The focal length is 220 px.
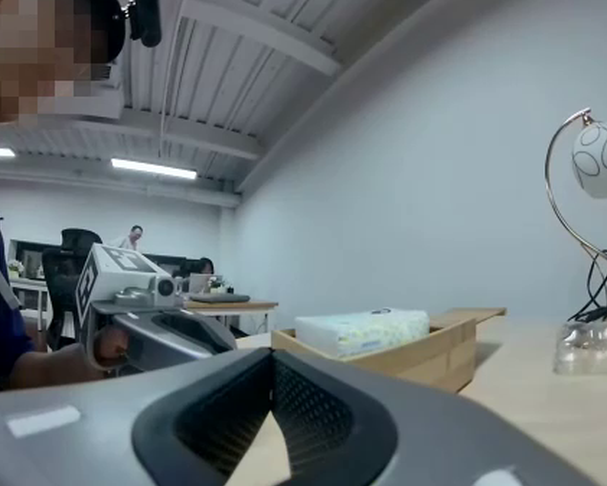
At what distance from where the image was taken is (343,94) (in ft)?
5.678

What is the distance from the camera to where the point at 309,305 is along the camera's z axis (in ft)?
6.497

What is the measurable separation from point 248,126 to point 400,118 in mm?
2105

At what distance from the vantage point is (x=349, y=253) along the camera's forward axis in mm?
1648

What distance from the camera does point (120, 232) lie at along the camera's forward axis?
3.058m

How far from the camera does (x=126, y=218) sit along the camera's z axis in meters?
3.140

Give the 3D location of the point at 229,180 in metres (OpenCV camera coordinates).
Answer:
(-1.431, -1.235, 4.041)

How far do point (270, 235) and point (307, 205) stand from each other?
2.599 ft

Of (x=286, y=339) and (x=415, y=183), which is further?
(x=415, y=183)

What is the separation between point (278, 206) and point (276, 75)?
1469 millimetres

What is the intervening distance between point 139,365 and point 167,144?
3.609 metres

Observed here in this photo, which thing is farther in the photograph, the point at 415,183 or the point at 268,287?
the point at 268,287

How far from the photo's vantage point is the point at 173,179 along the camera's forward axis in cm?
338.5

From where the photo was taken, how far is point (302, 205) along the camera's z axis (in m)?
2.190

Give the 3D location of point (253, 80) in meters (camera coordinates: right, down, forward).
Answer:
(-0.494, -1.759, 1.979)

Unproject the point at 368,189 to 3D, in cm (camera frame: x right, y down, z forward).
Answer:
(46.7, -37.8, 153.1)

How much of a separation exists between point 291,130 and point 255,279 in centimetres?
196.6

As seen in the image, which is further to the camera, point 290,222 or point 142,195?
point 142,195

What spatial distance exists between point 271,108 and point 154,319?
9.428 feet

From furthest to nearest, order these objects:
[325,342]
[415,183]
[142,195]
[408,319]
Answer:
[142,195] → [415,183] → [408,319] → [325,342]

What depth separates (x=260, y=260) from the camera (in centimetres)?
287.9

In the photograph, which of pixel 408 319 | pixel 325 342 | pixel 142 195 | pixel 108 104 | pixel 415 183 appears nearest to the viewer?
pixel 325 342

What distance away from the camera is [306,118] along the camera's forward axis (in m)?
2.123
